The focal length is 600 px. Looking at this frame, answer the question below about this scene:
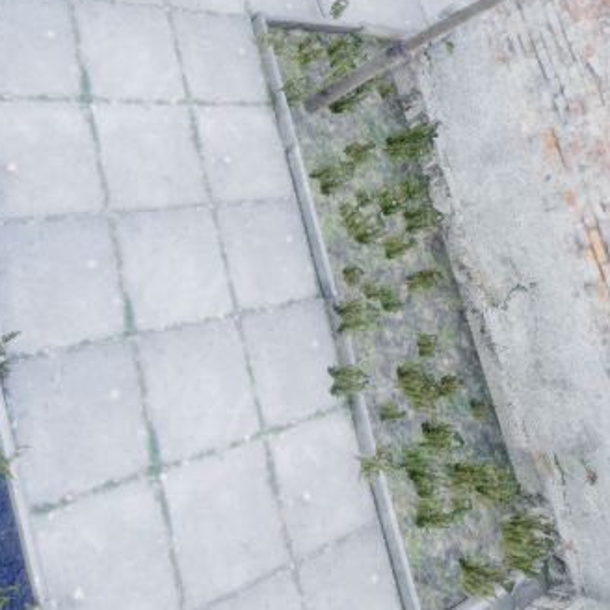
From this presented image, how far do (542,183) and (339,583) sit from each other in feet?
13.5

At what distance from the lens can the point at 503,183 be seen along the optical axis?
6507 mm

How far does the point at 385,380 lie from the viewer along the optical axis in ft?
20.3

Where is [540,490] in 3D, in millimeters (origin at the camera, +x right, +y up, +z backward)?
(2278, -1784, -6973)

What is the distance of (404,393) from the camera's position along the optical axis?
629 centimetres

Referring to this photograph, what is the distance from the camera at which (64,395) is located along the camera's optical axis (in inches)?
164

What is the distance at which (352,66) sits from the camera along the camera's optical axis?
20.7 feet

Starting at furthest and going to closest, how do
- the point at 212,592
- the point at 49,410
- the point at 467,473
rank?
the point at 467,473 > the point at 212,592 > the point at 49,410

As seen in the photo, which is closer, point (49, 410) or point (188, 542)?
point (49, 410)

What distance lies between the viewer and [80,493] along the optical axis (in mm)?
4159

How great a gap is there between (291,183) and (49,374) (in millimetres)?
2969

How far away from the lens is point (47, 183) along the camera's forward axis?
4.27 metres

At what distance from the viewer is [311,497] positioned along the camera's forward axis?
541 cm

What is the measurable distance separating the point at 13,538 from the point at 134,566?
2.92 feet

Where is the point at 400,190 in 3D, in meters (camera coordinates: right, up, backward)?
(1.02, 1.33, -6.84)

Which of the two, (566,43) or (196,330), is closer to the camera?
(196,330)

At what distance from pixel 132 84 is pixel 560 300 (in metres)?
4.57

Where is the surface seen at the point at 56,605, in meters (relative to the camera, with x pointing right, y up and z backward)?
(-1.64, -1.92, -3.98)

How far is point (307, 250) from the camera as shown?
5.85 metres

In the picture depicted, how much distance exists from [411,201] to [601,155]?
73.8 inches

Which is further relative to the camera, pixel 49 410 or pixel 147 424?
pixel 147 424

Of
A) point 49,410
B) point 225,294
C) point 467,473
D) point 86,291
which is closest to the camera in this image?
point 49,410

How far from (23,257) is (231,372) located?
1.95m
